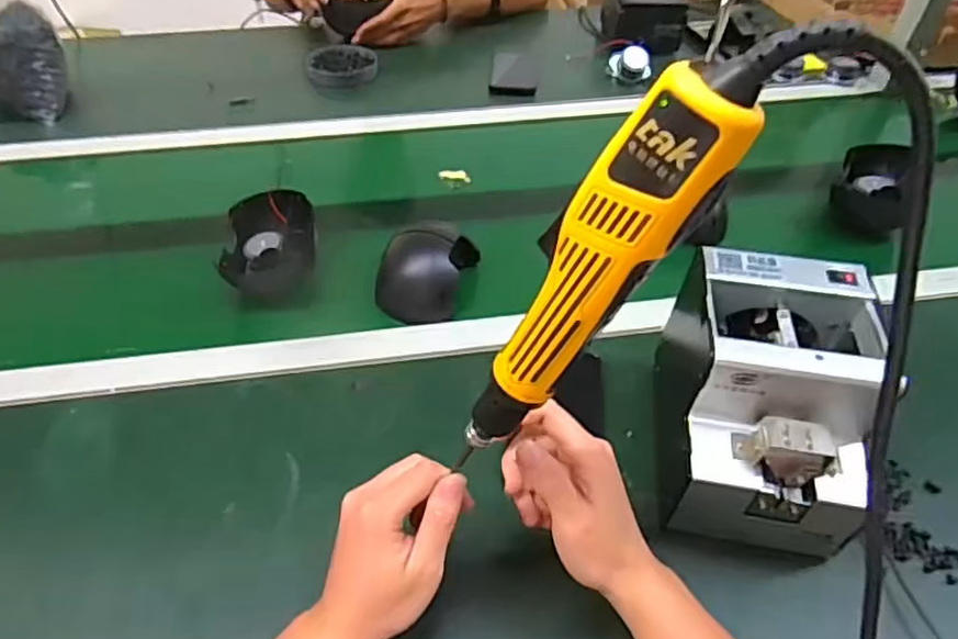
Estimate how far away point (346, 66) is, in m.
1.11
